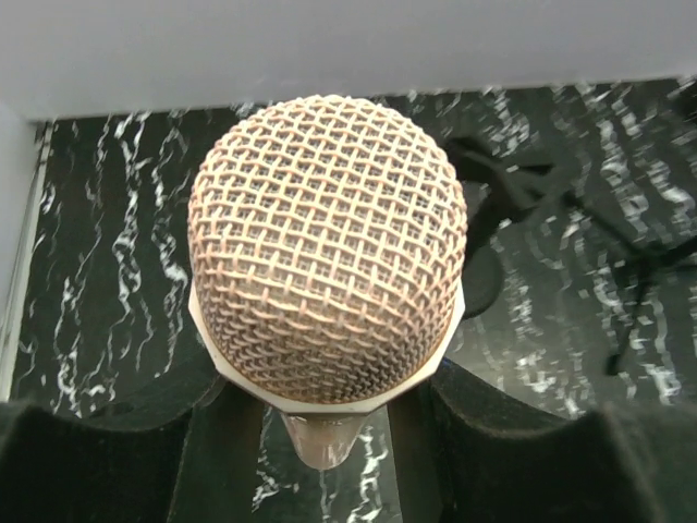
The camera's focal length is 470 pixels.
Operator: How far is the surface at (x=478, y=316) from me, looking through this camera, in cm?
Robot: About 52.8 centimeters.
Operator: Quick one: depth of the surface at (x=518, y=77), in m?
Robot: About 0.628 meters.
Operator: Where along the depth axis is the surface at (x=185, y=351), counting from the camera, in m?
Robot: About 0.511 meters.
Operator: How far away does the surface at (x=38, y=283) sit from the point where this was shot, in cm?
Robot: About 53.8 centimeters.
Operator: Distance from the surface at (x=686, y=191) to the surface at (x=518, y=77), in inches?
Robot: About 9.8 inches.
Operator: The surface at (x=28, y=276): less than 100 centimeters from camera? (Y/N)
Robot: Y.
